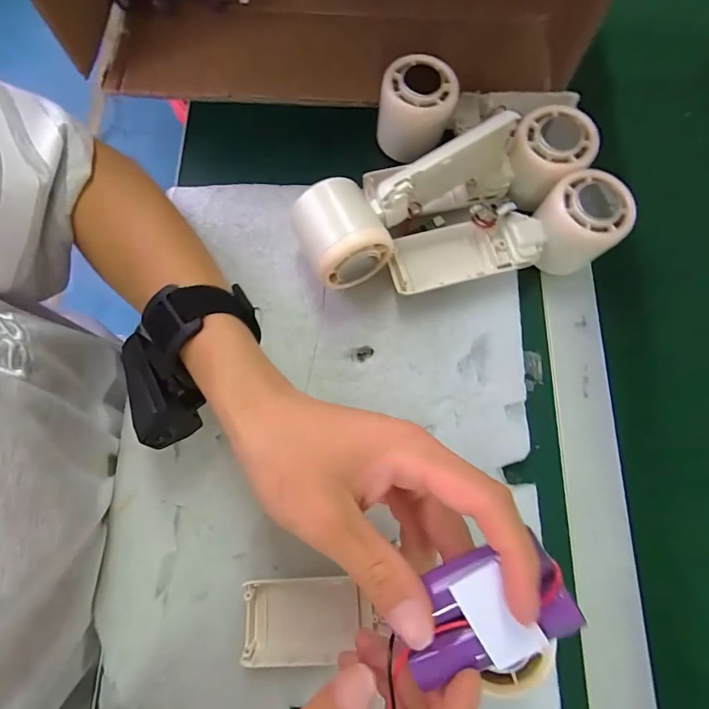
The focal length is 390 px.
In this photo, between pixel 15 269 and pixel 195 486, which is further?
pixel 195 486

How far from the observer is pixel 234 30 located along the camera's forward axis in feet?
1.18

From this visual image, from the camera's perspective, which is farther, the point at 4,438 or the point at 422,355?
the point at 422,355

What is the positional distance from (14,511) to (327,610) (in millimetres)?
165

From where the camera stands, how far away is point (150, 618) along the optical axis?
23.9 centimetres

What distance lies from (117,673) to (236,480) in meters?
0.12

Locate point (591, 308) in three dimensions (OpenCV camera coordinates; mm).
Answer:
(184, -36, 307)

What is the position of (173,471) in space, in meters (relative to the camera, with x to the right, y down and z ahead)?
(-0.121, 0.078, 0.263)

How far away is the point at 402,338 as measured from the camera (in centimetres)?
29.3

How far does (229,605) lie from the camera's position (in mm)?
243

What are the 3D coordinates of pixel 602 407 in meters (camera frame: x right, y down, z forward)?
(0.180, 0.038, 0.287)

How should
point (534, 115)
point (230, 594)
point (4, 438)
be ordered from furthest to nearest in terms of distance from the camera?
point (534, 115) > point (230, 594) > point (4, 438)

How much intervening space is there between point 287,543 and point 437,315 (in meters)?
0.19

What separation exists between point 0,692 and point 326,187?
0.31 m

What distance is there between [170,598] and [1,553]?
0.344ft

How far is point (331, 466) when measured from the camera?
158 mm

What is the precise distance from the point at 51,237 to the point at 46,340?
2.47 inches

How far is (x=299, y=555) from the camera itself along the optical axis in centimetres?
25.4

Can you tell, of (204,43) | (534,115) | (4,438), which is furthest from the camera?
(204,43)

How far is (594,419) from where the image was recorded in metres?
0.29

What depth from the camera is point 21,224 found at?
8.11 inches

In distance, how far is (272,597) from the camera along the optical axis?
239 mm

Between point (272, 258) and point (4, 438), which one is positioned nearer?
point (4, 438)
